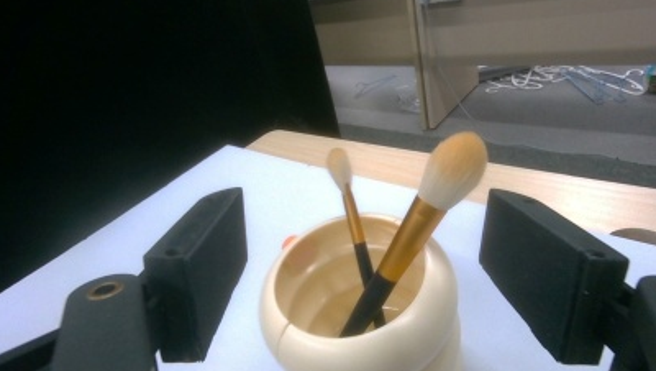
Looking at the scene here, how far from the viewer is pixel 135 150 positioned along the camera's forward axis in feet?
3.630

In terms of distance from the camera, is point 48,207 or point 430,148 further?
point 430,148

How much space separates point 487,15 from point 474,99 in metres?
0.637

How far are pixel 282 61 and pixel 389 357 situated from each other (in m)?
1.331

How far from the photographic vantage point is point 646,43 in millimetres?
1103

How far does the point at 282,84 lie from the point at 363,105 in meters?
0.855

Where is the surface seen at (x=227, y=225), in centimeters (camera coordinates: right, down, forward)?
(-2.4, 1.0, 8.7)

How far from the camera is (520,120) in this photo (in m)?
1.617

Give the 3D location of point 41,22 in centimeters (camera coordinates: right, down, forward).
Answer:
(-71.7, -41.0, 89.5)

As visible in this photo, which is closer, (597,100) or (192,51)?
(192,51)

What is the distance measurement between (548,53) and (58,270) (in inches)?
59.60

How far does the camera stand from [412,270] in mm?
219

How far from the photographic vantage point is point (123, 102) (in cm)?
105.8

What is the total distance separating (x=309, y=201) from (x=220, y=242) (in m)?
0.331

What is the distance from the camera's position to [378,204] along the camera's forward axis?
1.234 feet

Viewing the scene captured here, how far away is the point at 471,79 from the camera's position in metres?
1.896

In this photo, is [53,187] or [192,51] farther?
[192,51]

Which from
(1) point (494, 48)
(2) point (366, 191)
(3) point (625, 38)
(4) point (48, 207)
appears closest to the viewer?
(2) point (366, 191)

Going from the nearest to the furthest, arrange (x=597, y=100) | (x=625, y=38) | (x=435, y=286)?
(x=435, y=286), (x=625, y=38), (x=597, y=100)

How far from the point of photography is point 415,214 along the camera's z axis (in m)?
0.171

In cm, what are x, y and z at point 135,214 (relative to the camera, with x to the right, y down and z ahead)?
(-26.4, 3.9, 48.9)

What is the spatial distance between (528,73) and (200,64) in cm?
175.4

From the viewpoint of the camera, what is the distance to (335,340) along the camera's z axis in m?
0.153
